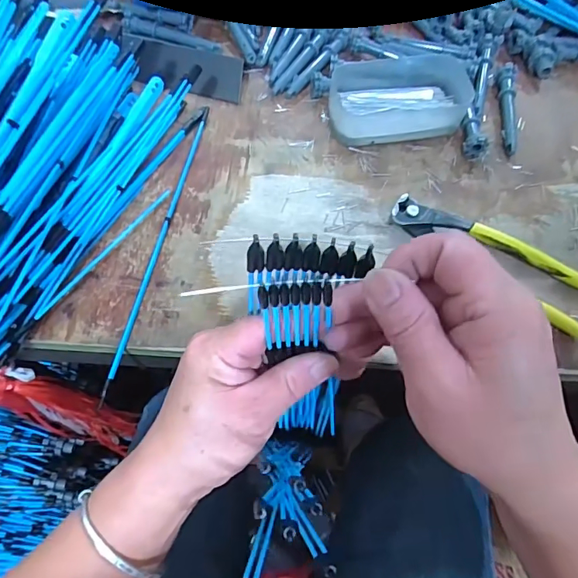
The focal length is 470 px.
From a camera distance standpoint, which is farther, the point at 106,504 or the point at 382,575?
the point at 382,575

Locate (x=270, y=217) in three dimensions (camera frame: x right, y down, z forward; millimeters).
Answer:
(-15, -58, 381)

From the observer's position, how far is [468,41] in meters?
0.465

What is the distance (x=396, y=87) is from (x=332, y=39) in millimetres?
86

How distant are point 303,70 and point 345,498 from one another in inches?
15.94

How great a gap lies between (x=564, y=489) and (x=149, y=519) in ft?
0.610

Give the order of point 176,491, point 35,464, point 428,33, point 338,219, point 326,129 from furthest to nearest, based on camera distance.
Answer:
point 35,464
point 428,33
point 326,129
point 338,219
point 176,491

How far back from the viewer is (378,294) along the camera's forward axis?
0.185 m

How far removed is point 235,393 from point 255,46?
363mm

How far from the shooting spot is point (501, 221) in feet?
1.291

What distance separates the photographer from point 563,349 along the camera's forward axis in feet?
1.131

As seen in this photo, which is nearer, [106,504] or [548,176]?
[106,504]

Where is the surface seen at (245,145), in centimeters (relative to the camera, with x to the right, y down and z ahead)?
(-3.8, -12.6, 41.0)

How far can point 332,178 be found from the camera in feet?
1.313

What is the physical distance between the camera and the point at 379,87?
1.389ft

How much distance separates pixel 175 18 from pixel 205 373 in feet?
1.275

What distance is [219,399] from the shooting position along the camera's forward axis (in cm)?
22.7

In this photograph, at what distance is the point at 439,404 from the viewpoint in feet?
0.565

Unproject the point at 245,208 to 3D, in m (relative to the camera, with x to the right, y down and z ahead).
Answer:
(-0.035, -0.066, 0.382)

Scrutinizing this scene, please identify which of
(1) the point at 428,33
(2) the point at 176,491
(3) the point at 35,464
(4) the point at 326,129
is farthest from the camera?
(3) the point at 35,464

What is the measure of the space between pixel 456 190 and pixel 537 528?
0.286m

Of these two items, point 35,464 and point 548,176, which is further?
point 35,464

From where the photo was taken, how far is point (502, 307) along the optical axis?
0.169 meters
